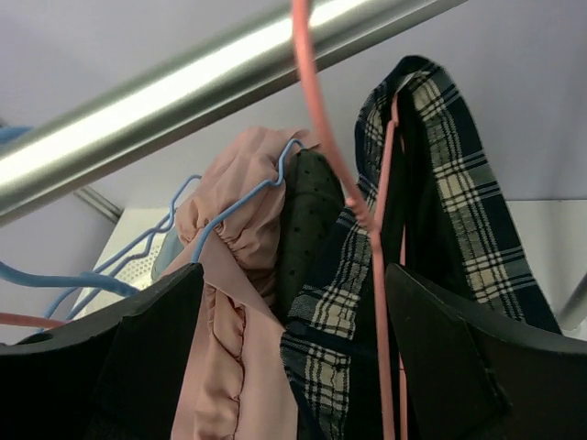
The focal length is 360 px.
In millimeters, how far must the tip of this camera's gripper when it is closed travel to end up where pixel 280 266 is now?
112

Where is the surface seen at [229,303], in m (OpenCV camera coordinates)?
(-0.046, 0.055, 0.246)

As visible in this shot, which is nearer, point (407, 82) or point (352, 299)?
point (352, 299)

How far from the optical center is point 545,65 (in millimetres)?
404

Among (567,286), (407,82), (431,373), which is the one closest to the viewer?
(431,373)

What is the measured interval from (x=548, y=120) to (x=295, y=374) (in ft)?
1.55

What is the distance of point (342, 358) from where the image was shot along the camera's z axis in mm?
218

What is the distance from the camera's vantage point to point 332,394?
21.1cm

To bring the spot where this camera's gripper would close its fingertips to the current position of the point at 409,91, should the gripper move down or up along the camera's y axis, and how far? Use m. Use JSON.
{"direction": "up", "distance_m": 0.123}

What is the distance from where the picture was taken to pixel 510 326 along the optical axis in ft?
0.27

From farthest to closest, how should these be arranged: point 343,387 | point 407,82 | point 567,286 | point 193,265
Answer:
1. point 567,286
2. point 407,82
3. point 343,387
4. point 193,265

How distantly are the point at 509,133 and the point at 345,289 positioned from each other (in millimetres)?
407

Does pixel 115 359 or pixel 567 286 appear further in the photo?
pixel 567 286

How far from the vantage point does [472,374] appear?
0.08m

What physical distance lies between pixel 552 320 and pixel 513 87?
311 millimetres

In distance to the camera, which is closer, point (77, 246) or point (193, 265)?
point (193, 265)

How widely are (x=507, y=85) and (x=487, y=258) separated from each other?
0.27m

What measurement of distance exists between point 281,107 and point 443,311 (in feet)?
1.62

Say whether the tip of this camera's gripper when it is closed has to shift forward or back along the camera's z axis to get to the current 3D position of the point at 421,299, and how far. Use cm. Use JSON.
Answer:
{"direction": "back", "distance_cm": 4.3}

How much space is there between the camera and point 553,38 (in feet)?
1.24

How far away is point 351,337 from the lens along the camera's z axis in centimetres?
22.5

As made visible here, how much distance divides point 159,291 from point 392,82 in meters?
0.23

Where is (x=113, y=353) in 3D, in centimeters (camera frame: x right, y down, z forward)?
(-4.0, 2.8, 7.7)

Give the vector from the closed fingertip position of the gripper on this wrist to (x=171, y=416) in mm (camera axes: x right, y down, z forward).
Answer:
(-38, 42, -36)

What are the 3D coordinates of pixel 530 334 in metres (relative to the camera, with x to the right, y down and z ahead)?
(0.049, 0.023, 0.075)

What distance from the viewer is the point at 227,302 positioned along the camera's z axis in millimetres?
246

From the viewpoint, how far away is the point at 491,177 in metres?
0.28
